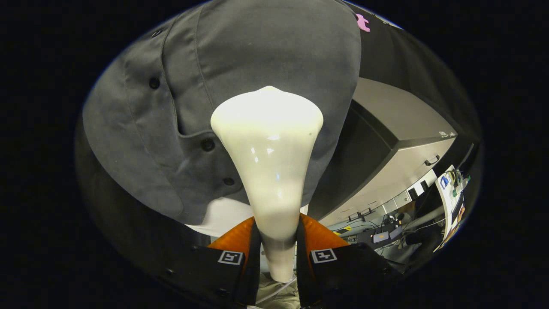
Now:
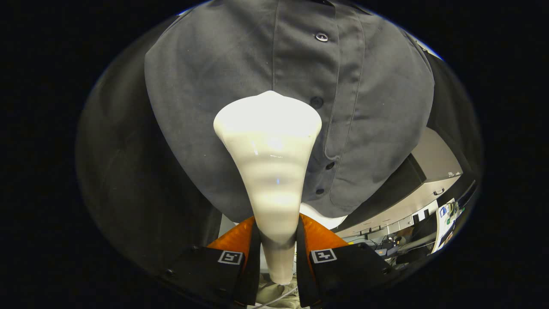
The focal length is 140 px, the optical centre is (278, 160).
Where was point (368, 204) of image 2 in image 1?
[328, 189]
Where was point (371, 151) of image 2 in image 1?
hidden
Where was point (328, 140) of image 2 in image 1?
[190, 118]
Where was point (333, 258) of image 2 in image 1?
on the gripper
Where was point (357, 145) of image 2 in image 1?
hidden
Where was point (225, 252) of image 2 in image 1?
on the gripper
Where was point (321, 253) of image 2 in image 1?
on the gripper
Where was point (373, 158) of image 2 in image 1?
hidden
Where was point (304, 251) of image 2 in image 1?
on the gripper
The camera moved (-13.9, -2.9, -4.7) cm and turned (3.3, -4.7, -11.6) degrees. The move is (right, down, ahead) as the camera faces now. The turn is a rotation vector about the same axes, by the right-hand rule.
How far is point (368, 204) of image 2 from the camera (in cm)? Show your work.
In image 1: (328, 189)
Lens distortion: too large to triangulate
Depth: about 31.9 cm
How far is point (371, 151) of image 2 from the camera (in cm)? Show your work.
In image 1: hidden, so can't triangulate
Depth: about 19.1 cm
